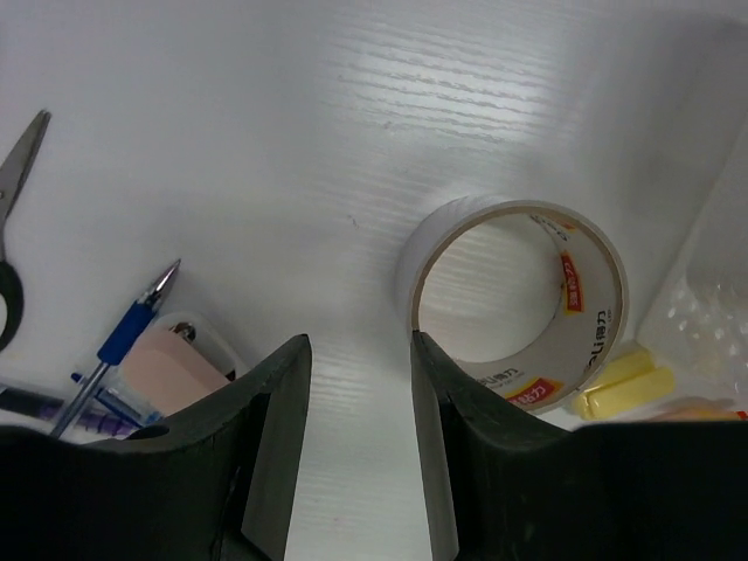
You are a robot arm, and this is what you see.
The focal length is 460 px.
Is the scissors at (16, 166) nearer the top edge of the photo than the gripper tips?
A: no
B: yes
B: yes
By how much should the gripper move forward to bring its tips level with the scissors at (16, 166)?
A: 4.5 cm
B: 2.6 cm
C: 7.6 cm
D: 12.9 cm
C: 7.6 cm
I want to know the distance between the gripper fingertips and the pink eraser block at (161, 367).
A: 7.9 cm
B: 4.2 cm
A: 7.9 cm
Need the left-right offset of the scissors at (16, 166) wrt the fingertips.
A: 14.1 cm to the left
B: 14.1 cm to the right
A: 14.1 cm to the left
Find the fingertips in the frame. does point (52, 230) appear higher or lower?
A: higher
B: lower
A: higher
